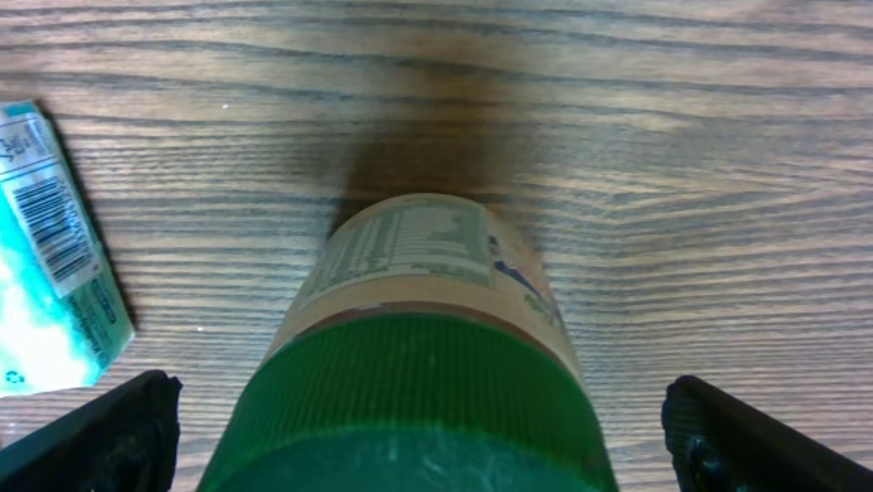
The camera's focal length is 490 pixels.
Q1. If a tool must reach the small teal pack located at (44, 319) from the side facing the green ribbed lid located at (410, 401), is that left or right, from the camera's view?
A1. Right.

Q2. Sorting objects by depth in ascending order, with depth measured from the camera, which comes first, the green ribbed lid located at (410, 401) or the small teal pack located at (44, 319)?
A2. The green ribbed lid.

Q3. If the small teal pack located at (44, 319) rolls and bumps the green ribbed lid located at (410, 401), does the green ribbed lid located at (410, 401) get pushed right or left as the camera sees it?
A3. Right.

